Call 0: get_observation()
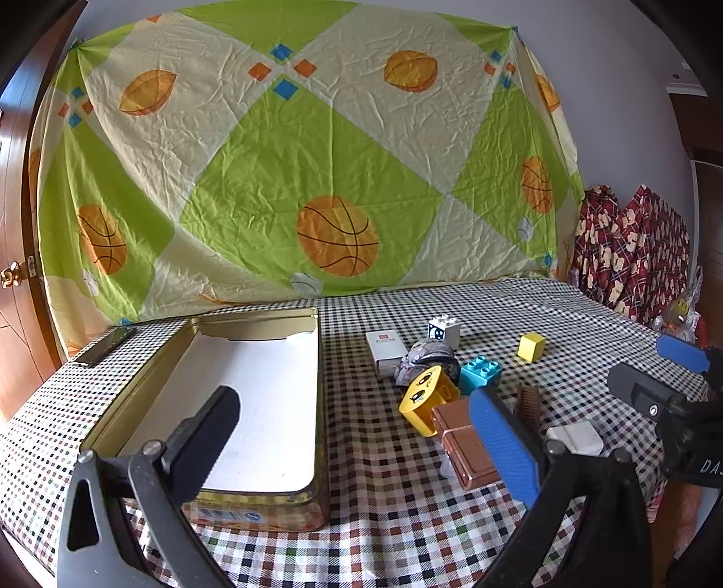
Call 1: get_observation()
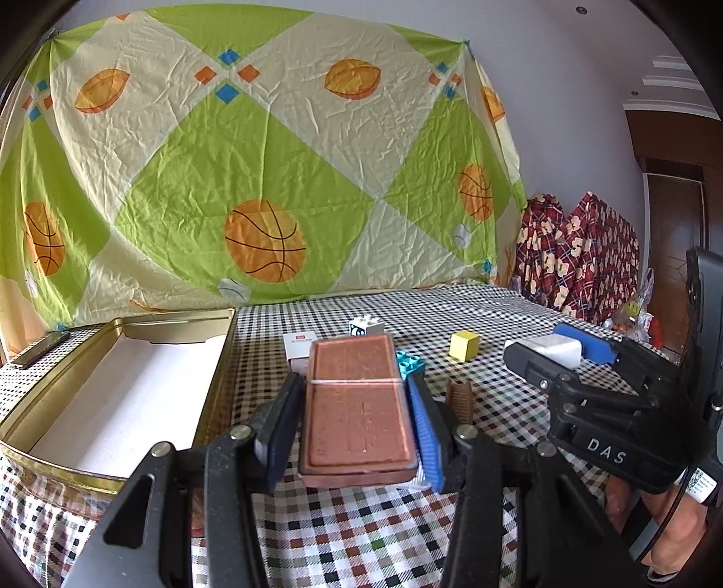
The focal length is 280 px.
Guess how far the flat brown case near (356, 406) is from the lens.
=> 10.2 centimeters
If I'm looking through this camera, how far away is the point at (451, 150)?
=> 58.8 centimeters
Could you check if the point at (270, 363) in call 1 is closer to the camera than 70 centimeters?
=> Yes
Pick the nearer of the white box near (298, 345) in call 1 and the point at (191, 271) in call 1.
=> The white box near (298, 345) in call 1
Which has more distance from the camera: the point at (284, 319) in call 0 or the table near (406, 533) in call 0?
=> The point at (284, 319) in call 0
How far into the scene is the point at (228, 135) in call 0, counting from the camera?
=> 39.4 centimeters
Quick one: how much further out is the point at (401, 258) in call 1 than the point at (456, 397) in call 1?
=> 38.6 centimeters
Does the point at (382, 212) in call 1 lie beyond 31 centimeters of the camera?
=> Yes
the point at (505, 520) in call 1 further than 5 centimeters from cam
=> Yes
